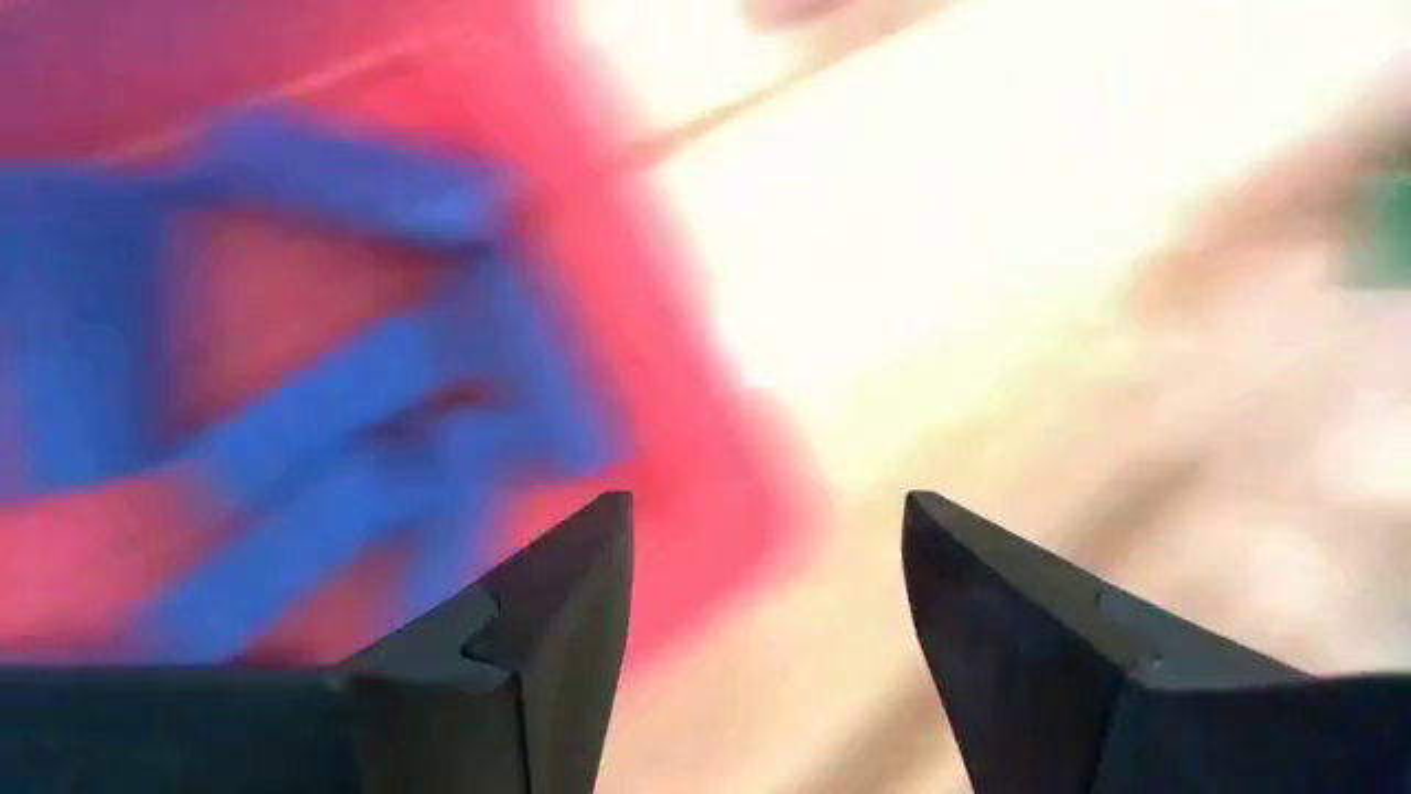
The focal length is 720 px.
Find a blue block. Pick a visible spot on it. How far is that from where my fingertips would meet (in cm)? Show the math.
Where the fingertips would meet: at (776, 528), depth ~ 11.0 cm
Blue block: at (80, 219), depth ~ 18.3 cm
Forward = object depth - fingertip depth = 18.3 - 11.0 = 7.3 cm
Right of the fingertips ~ -17.3 cm
Down from the fingertips ~ -6.6 cm
Total distance = sqrt(forward**2 + right**2 + down**2) = sqrt(7.3**2 + (-17.3)**2 + (-6.6)**2) = 19.9 cm
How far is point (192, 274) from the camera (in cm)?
19.5
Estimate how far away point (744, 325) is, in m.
0.256
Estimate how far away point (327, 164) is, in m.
0.204
